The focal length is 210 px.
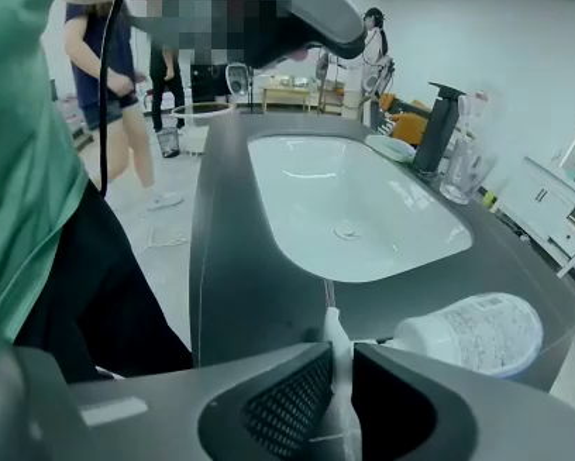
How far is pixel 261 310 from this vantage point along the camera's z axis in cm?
17.2

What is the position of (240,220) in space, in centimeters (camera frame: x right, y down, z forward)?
(-5.5, -1.2, 25.6)

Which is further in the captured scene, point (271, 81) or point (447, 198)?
point (271, 81)

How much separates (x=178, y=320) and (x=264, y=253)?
3.565 ft

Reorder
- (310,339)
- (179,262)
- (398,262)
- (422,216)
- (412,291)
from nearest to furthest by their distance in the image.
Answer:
1. (310,339)
2. (412,291)
3. (398,262)
4. (422,216)
5. (179,262)

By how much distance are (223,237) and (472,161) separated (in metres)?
0.38

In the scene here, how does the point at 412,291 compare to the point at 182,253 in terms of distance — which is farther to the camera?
the point at 182,253

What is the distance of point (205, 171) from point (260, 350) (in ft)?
0.96

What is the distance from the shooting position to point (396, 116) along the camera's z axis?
252.4 centimetres

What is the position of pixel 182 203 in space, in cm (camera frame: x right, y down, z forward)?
(-84.2, -21.2, 170.9)

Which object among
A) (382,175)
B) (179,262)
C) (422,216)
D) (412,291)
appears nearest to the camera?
(412,291)

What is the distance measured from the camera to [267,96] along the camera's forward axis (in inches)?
153.53

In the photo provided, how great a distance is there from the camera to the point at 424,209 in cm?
29.3

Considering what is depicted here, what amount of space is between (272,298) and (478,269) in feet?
0.82

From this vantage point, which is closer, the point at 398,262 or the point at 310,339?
the point at 310,339

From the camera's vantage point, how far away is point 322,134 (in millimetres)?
519

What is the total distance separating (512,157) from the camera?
58.26 inches

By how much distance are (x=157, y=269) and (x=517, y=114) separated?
3.55m

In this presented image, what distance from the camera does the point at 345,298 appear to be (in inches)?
7.11

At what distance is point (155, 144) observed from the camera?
2532mm

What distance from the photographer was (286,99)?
4.03 m

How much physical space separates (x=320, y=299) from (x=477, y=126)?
2.96 metres

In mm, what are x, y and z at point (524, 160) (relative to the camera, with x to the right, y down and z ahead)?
(2010, -673, 1101)
